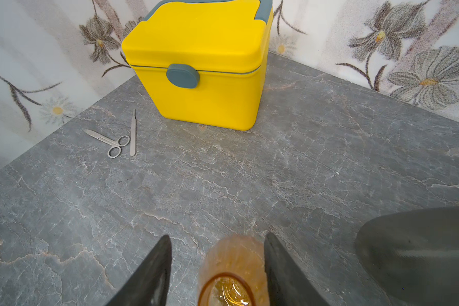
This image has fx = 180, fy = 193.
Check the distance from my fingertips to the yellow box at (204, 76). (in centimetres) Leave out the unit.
21.3
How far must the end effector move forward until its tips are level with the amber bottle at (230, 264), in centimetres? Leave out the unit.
8.0
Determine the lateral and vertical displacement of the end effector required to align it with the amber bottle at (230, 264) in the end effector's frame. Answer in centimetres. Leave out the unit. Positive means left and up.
[-2.1, -14.5]
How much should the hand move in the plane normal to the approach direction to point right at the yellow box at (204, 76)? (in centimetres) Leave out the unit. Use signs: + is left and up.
[1.6, 6.0]
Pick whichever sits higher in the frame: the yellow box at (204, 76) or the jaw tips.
the yellow box at (204, 76)
